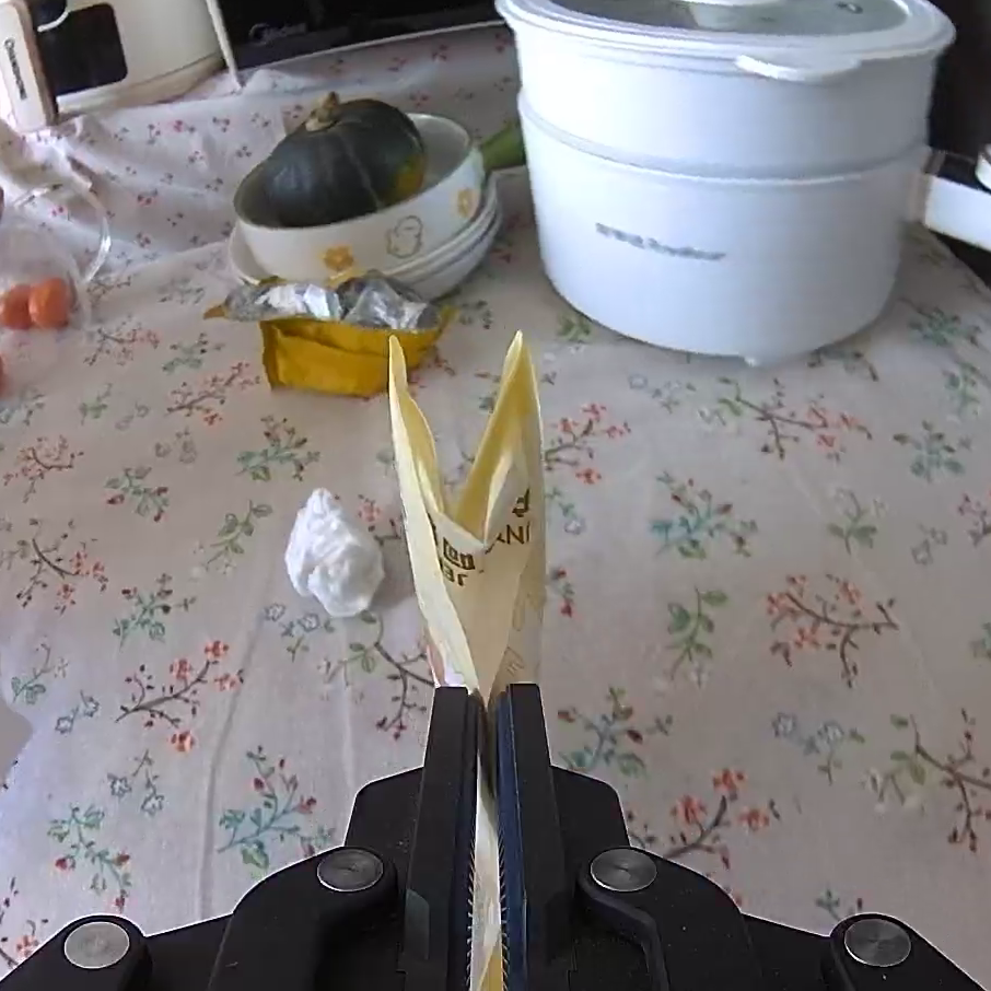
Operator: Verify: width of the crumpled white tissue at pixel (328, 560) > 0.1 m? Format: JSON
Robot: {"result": false}
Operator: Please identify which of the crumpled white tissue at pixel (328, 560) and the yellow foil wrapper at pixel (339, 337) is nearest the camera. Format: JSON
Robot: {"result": "crumpled white tissue"}
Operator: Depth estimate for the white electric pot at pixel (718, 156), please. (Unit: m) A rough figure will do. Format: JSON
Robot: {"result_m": 0.35}
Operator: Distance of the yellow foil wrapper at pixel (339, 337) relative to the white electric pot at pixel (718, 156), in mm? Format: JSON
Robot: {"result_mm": 225}
